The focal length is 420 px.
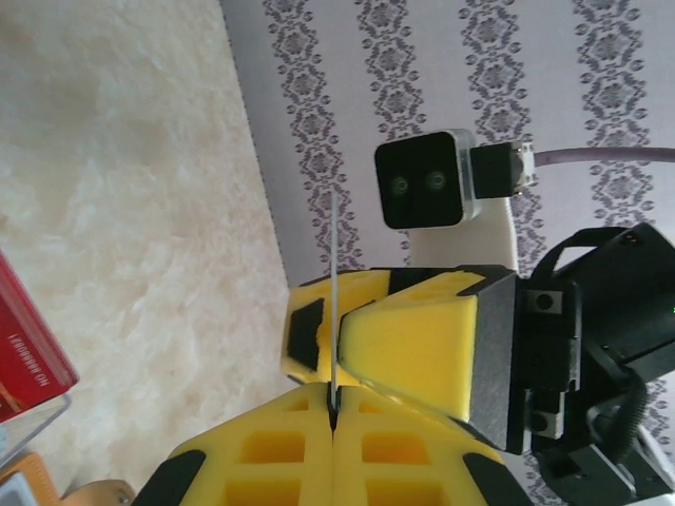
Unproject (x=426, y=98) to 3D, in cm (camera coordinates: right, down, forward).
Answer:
(13.6, -22.4, 58.7)

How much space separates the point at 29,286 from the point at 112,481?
138mm

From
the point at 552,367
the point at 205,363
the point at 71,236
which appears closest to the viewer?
the point at 552,367

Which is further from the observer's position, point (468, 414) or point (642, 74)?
point (642, 74)

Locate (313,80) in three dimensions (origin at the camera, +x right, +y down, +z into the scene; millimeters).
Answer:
(-25, -264, 621)

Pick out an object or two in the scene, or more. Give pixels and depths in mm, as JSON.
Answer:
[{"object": "red card", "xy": [26, 337], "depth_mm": 174}]

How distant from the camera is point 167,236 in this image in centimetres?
38.3

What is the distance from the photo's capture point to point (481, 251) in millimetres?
184

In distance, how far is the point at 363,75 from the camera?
23.70 inches

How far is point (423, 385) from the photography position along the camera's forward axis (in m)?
0.110

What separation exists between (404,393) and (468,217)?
95mm

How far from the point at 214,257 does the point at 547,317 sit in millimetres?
361

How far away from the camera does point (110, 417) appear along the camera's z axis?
29.1cm

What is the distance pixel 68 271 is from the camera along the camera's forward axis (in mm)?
278

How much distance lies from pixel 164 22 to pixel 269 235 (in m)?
0.286

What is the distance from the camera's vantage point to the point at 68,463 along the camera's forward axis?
0.257m

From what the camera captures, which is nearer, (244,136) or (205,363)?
(205,363)

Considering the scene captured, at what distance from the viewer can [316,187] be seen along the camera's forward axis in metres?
0.653
